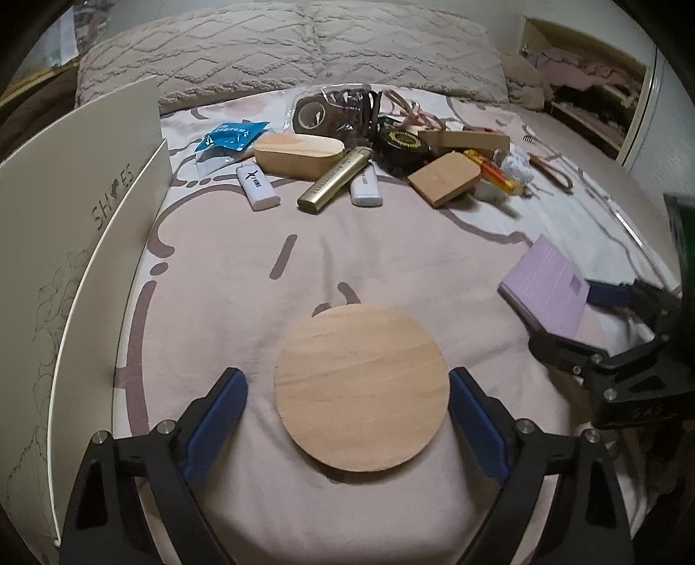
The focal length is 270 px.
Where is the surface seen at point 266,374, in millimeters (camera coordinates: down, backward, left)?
(32, -107, 33)

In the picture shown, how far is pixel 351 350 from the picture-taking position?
0.326 ft

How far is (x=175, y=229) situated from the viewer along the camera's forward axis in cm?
16.3

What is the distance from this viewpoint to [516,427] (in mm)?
65

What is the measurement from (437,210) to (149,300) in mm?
206

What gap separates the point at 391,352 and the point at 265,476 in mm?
69

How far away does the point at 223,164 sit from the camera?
0.724ft

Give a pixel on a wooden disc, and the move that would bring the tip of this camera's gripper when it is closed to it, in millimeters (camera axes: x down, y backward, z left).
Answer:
(361, 387), offset (-3, 38, -6)

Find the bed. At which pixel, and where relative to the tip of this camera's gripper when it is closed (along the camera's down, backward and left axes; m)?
(391,252), offset (-0.062, -0.025, -0.028)

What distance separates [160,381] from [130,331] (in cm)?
4.0

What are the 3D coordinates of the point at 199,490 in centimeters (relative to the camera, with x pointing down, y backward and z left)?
(7.6, -7.3, 5.7)

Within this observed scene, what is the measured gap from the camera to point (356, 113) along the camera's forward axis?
20.2 cm

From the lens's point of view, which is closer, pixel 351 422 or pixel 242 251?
pixel 351 422

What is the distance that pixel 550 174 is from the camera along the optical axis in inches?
11.04

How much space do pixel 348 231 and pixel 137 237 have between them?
14.9 centimetres

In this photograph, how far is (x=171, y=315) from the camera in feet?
0.390

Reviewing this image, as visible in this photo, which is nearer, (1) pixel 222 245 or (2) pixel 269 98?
(1) pixel 222 245

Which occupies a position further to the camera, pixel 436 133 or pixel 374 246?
pixel 436 133

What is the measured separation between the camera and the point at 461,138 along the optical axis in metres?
0.210
